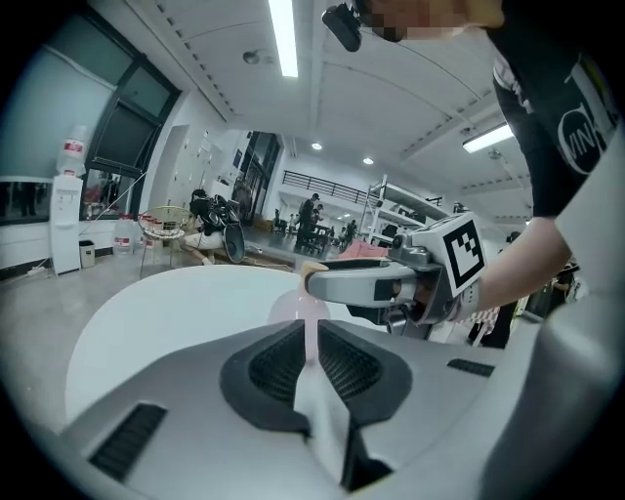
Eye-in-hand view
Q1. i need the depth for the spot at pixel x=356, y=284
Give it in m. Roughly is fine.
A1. 0.13 m

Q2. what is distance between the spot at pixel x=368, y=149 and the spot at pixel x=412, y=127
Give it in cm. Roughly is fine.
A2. 120 cm

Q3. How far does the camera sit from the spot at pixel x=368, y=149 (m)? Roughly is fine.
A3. 2.85 m

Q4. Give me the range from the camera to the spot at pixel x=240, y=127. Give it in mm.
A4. 2508 mm

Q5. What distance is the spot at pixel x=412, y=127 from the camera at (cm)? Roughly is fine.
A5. 174 cm

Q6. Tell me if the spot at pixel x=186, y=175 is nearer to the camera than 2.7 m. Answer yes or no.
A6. yes

